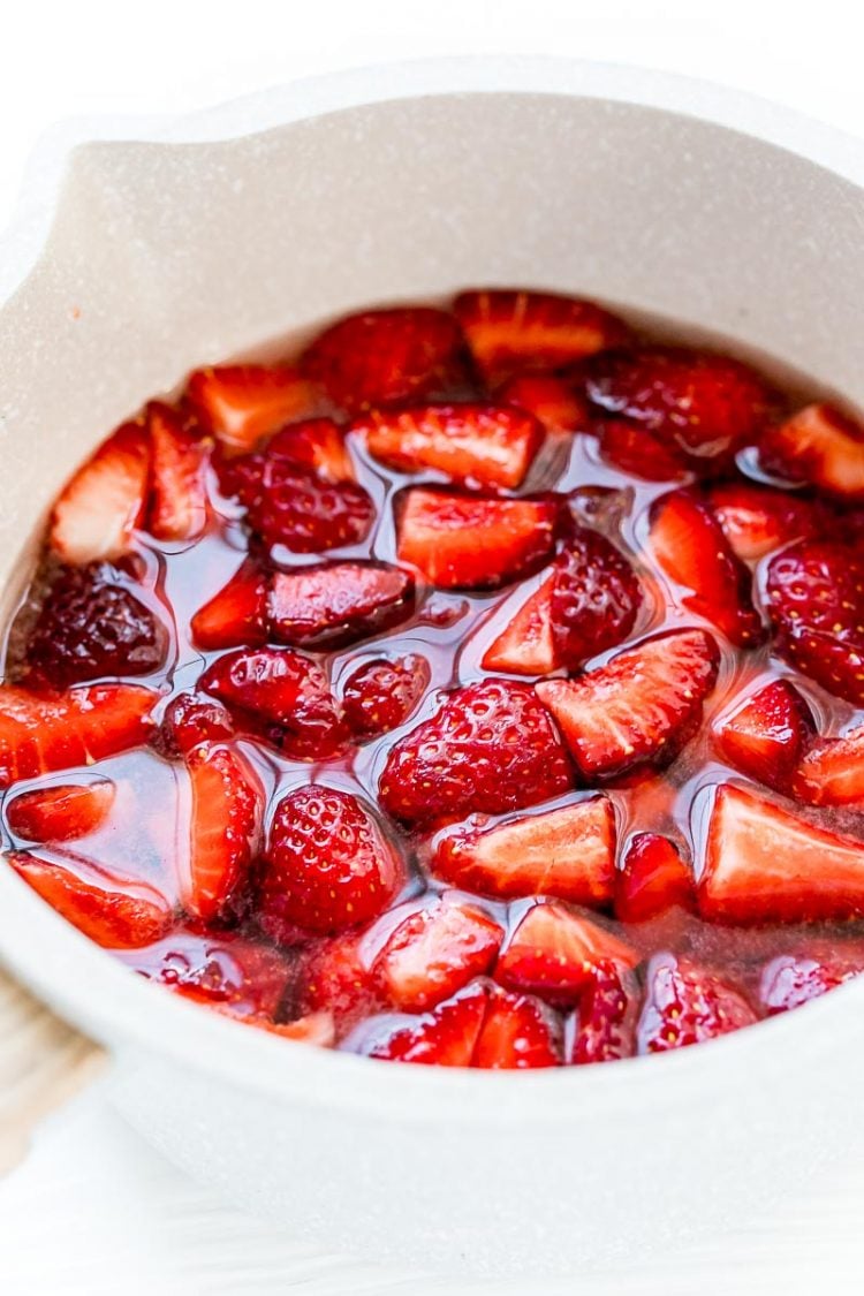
**Question:** depth of the strawberry seen at 476,756
**Answer:** 14.1 in

**Question:** How far is the strawberry slice with white center seen at 635,704 from me, looking through this camera?
**Answer:** 14.5 in

**Question:** Tell me the distance from the viewpoint to point 505,262.
**Answer:** 16.2 in

**Question:** How far does point 780,553 lie from the point of view of this shot?
**Answer:** 15.3 in

**Question:** Quick one: depth of point 644,494?
**Answer:** 15.7 in

